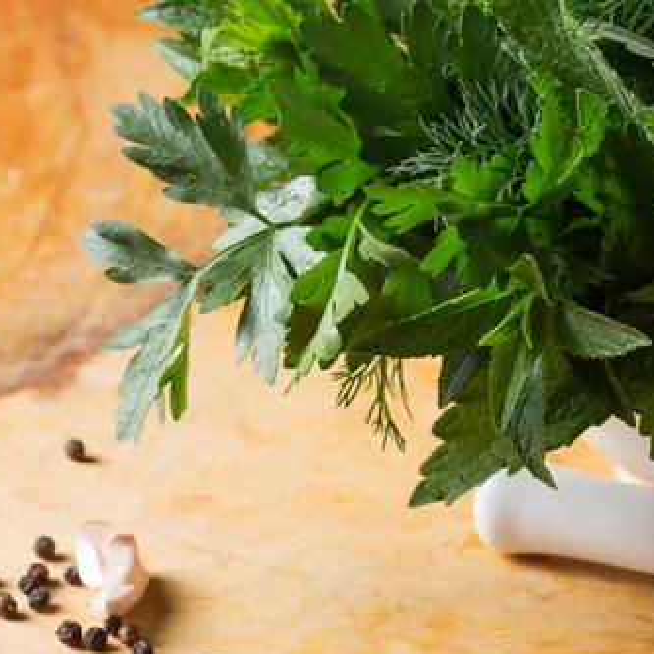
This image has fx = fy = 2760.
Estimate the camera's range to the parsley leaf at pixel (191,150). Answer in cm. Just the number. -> 74
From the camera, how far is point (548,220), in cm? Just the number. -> 70
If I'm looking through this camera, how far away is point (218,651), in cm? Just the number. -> 77
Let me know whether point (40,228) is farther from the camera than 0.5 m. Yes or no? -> yes
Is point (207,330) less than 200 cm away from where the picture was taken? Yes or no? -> yes
